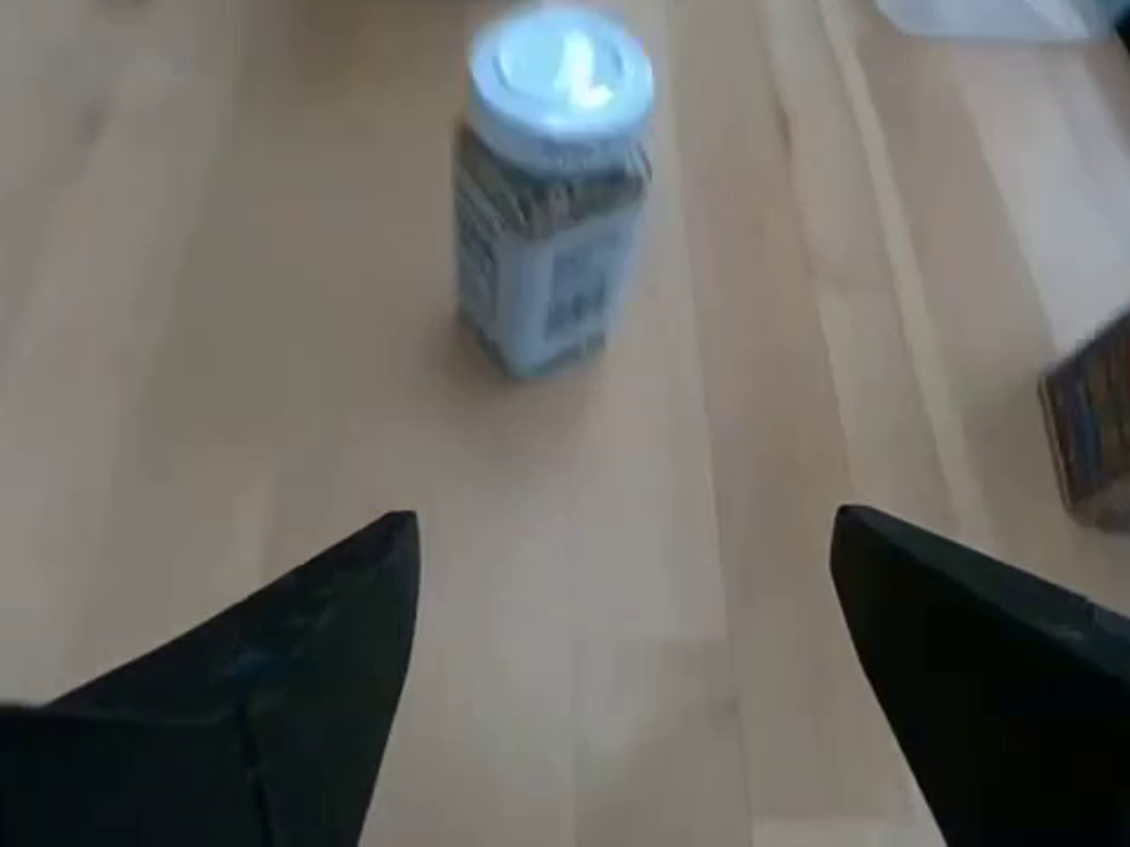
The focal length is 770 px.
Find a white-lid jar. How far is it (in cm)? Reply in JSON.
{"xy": [561, 69], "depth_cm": 17.6}
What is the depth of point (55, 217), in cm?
27.8
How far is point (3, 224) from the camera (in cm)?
27.5
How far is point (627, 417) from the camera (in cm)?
25.9
